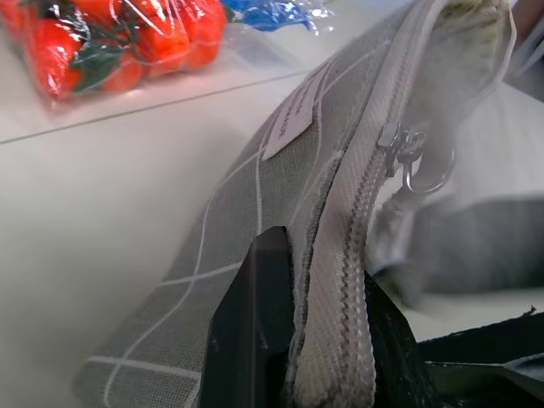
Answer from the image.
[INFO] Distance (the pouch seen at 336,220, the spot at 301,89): 0.092 metres
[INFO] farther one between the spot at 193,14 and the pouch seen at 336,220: The spot at 193,14
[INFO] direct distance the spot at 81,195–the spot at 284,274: 0.153 metres
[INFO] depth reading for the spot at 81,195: 0.187 metres
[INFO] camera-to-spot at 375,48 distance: 0.117 metres
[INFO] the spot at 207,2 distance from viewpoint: 0.291 metres
